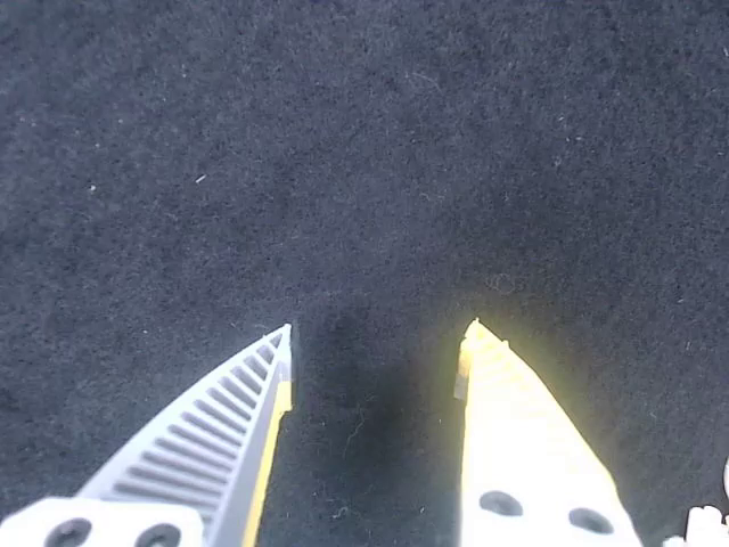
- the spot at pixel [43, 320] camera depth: 14.1 cm.
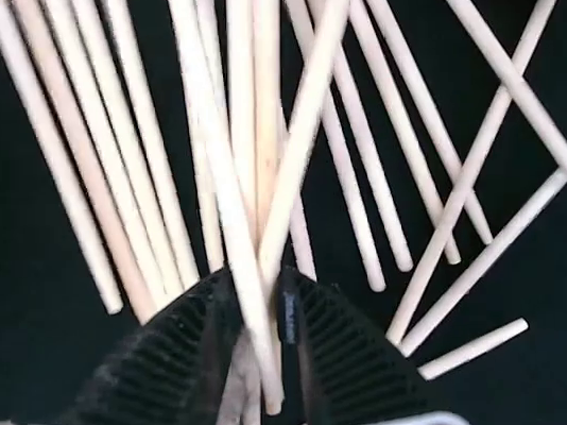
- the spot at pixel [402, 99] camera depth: 17.0 cm.
